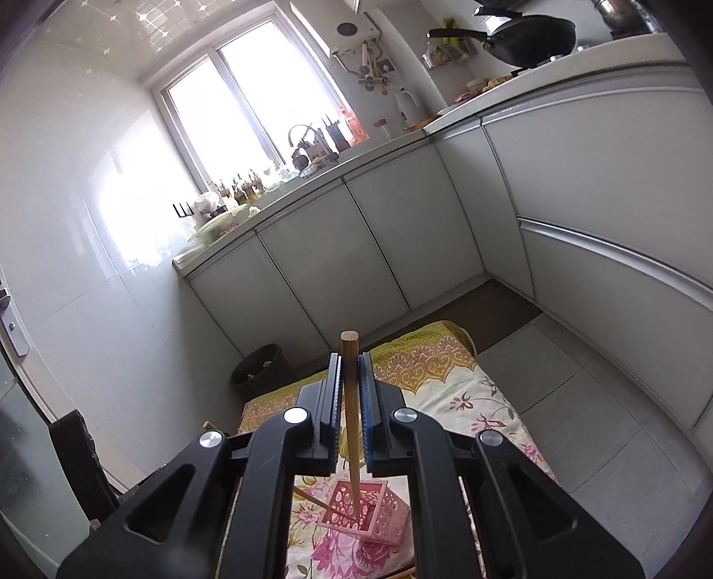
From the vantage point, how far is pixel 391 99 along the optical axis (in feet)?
4.292

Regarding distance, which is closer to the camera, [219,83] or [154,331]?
[154,331]

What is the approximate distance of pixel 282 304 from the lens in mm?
1156

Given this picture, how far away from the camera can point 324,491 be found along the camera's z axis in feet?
1.289

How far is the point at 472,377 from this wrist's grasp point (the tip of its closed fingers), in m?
0.418

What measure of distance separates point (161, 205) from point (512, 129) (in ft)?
4.804

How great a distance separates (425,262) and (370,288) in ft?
0.864

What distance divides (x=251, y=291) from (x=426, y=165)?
89.8 centimetres

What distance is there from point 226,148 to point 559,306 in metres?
1.953

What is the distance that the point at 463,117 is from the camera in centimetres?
63.2

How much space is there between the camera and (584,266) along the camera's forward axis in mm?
487

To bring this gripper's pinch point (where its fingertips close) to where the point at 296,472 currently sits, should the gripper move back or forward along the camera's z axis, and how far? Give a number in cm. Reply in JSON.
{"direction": "back", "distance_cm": 6.4}

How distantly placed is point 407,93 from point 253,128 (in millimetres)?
971

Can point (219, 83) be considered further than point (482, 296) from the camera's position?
Yes

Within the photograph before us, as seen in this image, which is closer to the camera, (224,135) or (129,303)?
(129,303)

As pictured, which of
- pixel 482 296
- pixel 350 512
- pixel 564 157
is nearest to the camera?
pixel 350 512

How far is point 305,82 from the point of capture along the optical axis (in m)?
1.356

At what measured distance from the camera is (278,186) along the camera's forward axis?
1518mm

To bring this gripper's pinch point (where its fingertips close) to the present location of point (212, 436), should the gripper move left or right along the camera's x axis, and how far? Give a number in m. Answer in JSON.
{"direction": "left", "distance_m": 0.042}

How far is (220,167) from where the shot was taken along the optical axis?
152.7 cm

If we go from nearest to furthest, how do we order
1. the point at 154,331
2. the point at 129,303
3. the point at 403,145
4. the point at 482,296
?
the point at 129,303 → the point at 154,331 → the point at 403,145 → the point at 482,296

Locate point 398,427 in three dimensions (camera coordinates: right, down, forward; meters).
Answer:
(0.014, 0.039, 0.073)

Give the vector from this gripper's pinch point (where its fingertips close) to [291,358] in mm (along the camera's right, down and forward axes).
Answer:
(-286, 266, 1129)

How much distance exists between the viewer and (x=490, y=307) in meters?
1.069

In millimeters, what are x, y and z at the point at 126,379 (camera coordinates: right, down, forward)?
(-635, 239, 556)

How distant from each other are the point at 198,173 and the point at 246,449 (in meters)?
1.943

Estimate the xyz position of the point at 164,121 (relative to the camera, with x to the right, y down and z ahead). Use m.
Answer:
(-1.350, -1.250, 1.337)
